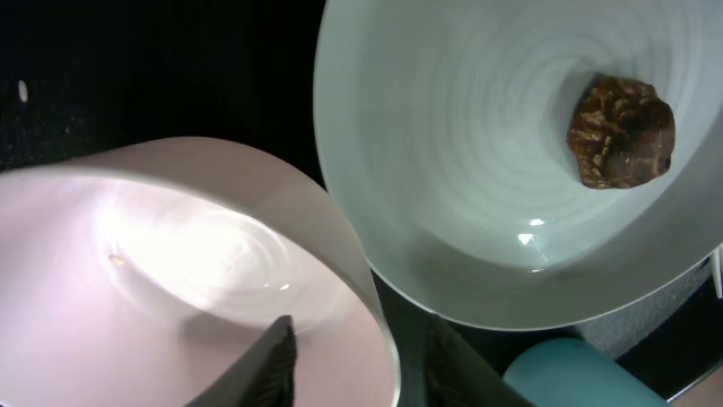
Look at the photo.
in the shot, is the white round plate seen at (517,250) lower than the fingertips No.
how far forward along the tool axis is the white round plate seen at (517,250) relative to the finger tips It's 6.6 centimetres.
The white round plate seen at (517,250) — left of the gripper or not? No
